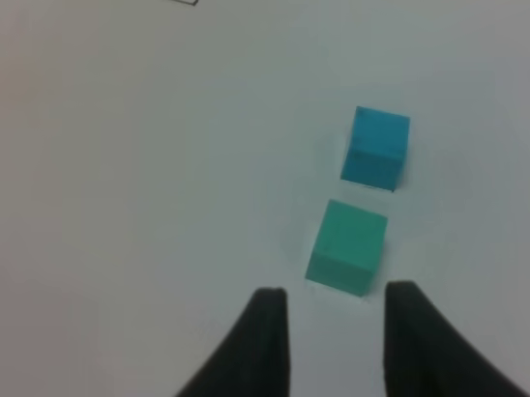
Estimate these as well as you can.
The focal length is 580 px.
Is the blue cube at pixel [377, 149] on the left or right of the gripper as seen in the photo?
Answer:
From what I can see, right.
gripper pushed 0.5 m where it points... still short of the teal cube at pixel [346, 246]? Return a boolean.
Answer:
false
Does the TCP fall short of the blue cube at pixel [377, 149] after 0.6 m along its heading? Return a boolean.
Answer:
false
Horizontal alignment with the teal cube at pixel [346, 246] requires moving which way, left or right?
Answer:
Confirmed: right.
